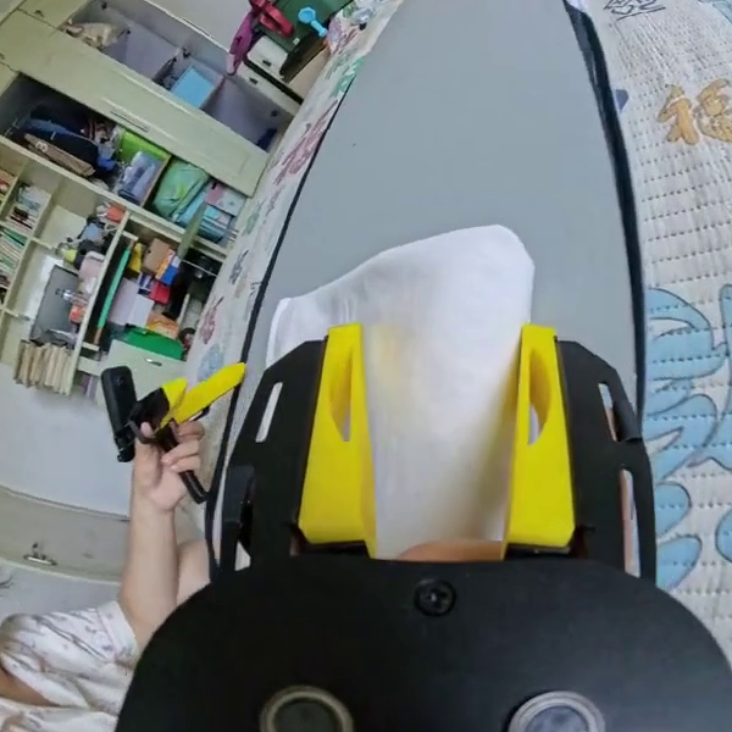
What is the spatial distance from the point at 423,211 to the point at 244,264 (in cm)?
103.1

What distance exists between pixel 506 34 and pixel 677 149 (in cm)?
53.1

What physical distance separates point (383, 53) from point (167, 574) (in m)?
1.93

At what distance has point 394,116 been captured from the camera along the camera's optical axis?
0.70 m

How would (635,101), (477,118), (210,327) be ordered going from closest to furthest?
(635,101)
(477,118)
(210,327)

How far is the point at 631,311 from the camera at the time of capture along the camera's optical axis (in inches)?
9.72

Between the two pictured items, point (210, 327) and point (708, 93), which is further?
point (210, 327)

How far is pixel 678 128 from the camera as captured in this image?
0.23 metres

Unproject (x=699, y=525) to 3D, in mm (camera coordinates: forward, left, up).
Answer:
(175, -257, -139)

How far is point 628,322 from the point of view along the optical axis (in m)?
0.25

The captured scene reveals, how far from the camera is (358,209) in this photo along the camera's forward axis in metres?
0.67

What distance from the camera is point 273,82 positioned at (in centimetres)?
315.6

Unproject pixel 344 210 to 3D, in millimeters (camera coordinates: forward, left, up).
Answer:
(720, 57, 339)

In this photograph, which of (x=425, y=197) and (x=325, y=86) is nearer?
(x=425, y=197)

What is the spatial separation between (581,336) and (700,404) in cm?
12.9

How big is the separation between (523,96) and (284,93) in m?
4.24

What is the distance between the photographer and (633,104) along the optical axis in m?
0.28

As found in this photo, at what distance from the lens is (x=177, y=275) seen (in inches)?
169.25

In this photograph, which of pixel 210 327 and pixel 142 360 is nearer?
pixel 210 327

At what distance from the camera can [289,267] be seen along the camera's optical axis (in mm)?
845

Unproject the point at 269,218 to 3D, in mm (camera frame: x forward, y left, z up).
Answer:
(1281, 401, 565)

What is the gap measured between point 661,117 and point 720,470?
0.42m

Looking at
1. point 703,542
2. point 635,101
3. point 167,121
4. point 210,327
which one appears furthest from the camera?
point 167,121
